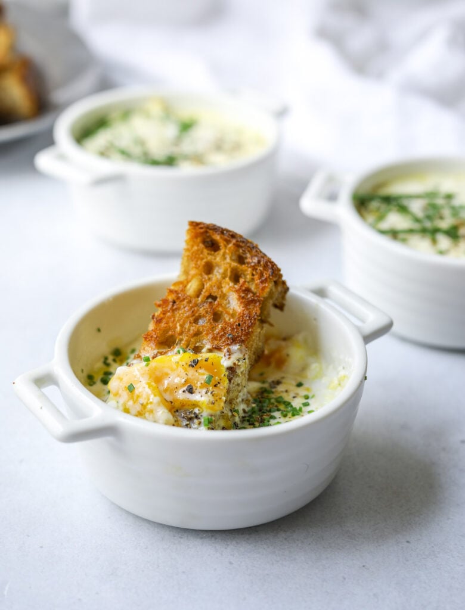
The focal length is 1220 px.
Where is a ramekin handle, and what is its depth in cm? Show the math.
Position in the image: (52, 412)
Edge pixels: (16, 379), (107, 435)
Apparent size = √((107 - 16)² + (435 - 379)²) = 107 px
Physical size ≈ 3.9 cm
Distance = focal length · physical size / apparent size = 1220 · 3.9 / 107 = 44.5 cm
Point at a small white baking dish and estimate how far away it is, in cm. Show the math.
Position in the image: (204, 454)
Edge pixels: (46, 424), (354, 411)
Apparent size = √((354 - 46)² + (424 - 411)²) = 308 px
Physical size ≈ 11.5 cm
Distance = focal length · physical size / apparent size = 1220 · 11.5 / 308 = 45.6 cm
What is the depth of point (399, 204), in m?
0.631
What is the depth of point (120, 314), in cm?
52.4
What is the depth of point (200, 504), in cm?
45.5
